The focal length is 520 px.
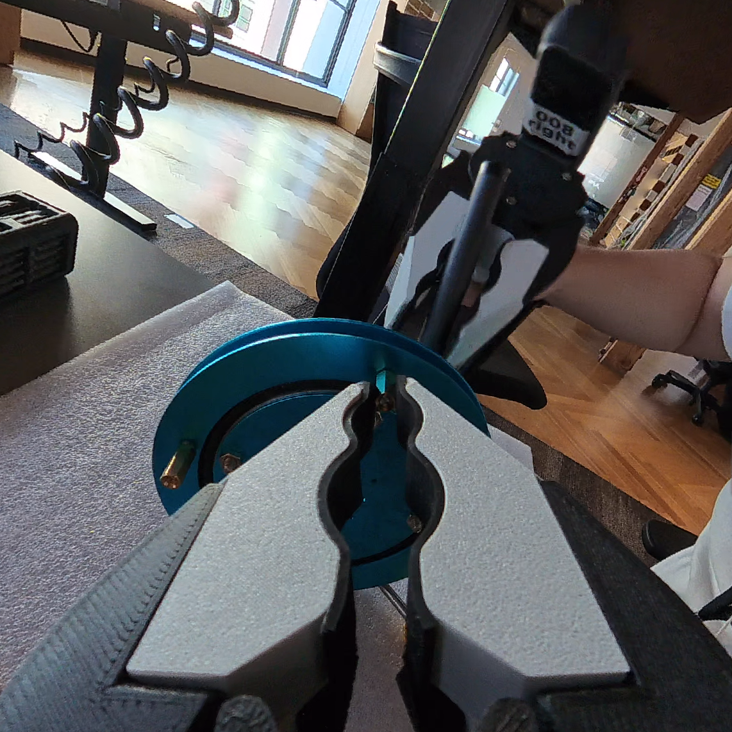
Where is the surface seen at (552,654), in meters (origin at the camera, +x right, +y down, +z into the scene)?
(0.024, 0.038, 0.061)

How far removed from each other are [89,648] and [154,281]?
359 mm

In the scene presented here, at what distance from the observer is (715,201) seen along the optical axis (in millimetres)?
4614

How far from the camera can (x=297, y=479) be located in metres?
0.095

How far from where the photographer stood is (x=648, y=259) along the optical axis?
1.497 ft

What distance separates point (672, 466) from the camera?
2.480m

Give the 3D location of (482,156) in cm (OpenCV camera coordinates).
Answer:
(7.4, -12.3, 33.3)

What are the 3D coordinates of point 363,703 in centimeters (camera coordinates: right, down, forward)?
(-0.1, 12.9, 17.9)

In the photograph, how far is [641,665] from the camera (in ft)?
0.192

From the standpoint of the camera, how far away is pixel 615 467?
7.154 ft

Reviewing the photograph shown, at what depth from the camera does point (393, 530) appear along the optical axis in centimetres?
18.0

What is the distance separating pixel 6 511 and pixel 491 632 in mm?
199

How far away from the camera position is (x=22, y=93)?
2866 mm

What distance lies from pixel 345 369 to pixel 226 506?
0.075m

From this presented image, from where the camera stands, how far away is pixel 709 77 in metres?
1.042
